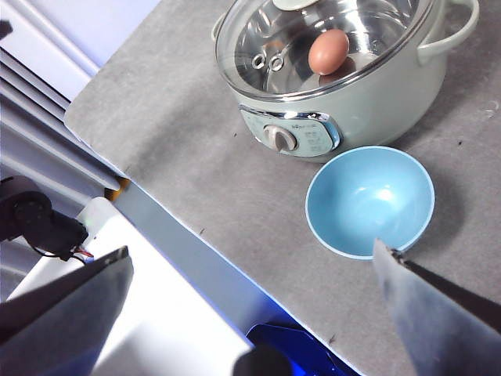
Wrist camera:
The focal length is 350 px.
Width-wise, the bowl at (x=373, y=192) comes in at 12cm.
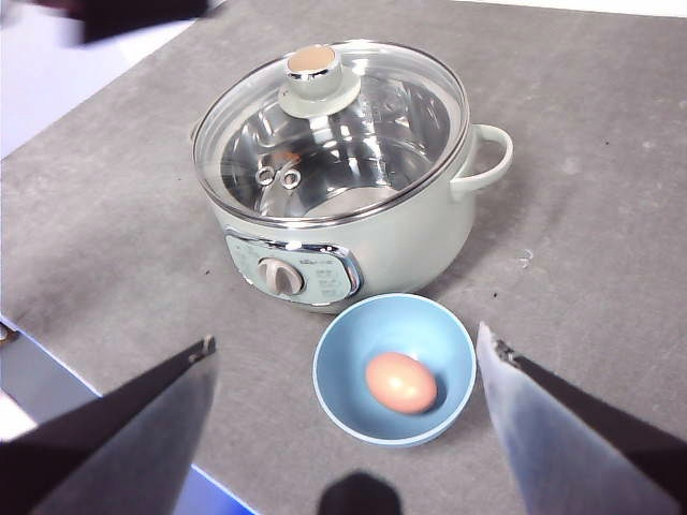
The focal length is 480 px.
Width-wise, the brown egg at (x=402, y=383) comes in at 6cm.
